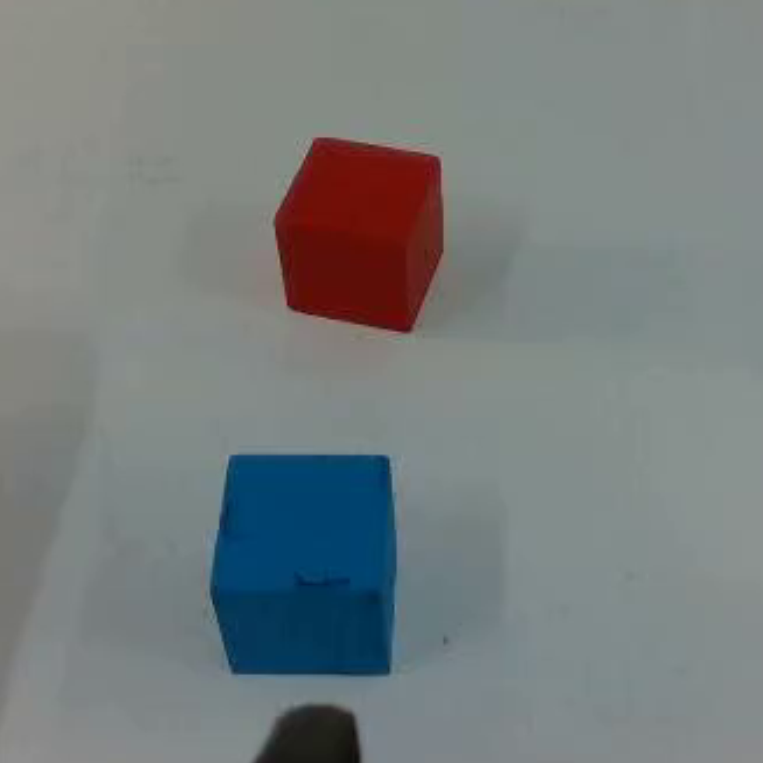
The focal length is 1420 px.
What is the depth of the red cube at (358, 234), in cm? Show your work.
Actual size ~ 6.5 cm
Edges: (344, 320), (374, 145)
Size in pixels = sqrt((374 - 344)**2 + (320 - 145)**2) = 178 px
Depth = focal length * actual size / size in pixels = 1420 * 6.5 / 178 = 51.9 cm
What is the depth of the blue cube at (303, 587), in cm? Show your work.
Actual size ~ 6.6 cm
Edges: (303, 456), (303, 673)
Size in pixels = 673 - 456 = 217 px
Depth = focal length * actual size / size in pixels = 1420 * 6.6 / 217 = 43.2 cm
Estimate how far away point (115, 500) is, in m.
0.482
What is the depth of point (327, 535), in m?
0.407
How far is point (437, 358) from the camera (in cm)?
51.9
